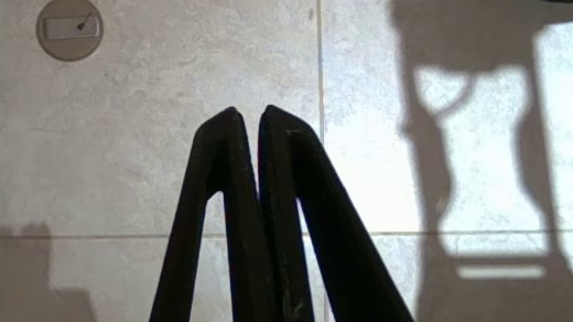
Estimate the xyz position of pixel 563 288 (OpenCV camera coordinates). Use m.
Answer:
(0.236, 0.111, 0.660)

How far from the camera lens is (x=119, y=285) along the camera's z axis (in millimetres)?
601

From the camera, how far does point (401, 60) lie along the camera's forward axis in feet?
2.159

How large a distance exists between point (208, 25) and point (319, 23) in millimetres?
99

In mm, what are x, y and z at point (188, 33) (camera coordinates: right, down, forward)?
(-91, -114, 630)

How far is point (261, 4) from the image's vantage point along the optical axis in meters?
0.643

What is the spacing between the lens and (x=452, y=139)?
65.8cm

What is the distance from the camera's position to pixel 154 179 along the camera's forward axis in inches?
24.12

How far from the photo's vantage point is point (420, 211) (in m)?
0.647

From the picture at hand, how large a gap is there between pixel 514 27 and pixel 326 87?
0.591 ft

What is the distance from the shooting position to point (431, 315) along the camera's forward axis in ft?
2.104

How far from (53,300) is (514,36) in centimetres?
47.2

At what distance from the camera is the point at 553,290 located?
25.93 inches

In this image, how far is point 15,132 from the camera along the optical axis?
0.597 metres

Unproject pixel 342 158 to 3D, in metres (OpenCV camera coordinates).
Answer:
(0.044, -0.003, 0.651)

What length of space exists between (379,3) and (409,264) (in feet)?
0.765
